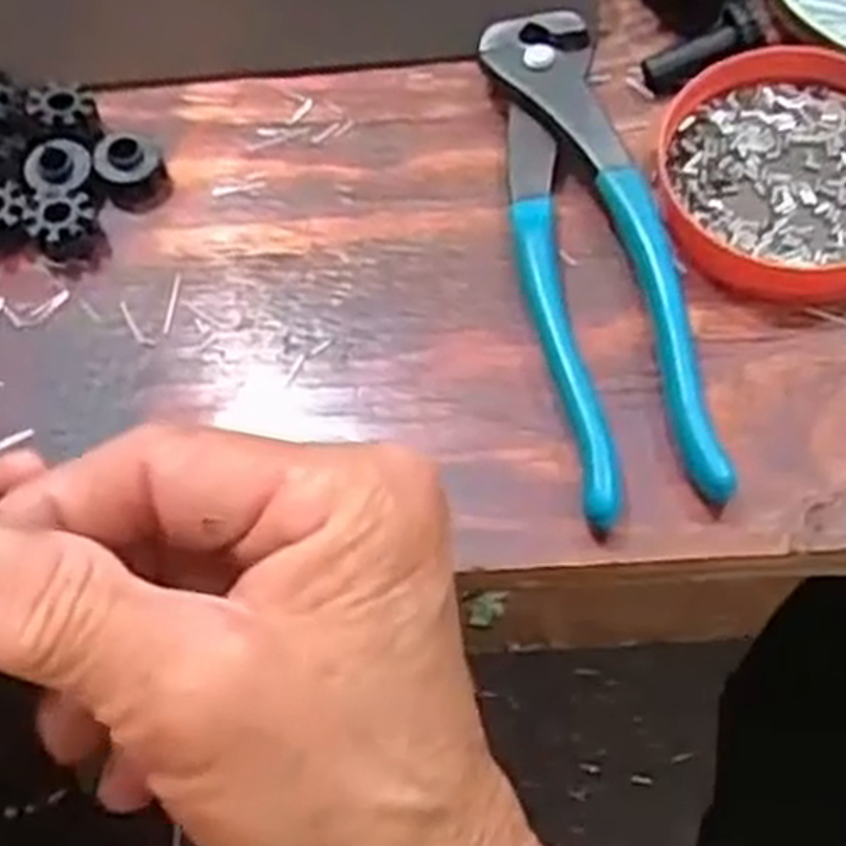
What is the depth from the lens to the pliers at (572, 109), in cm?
35.1
